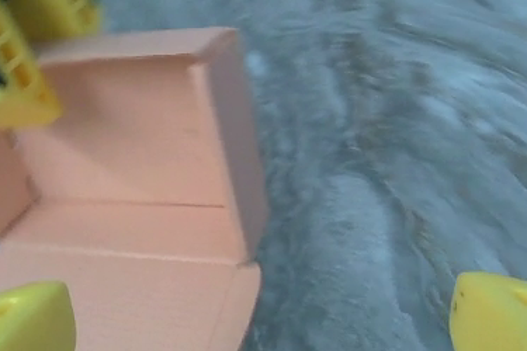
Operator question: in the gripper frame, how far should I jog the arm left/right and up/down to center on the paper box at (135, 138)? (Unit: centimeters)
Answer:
left 6.2, down 6.7
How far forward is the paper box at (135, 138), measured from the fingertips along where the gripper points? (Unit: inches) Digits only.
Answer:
6.9
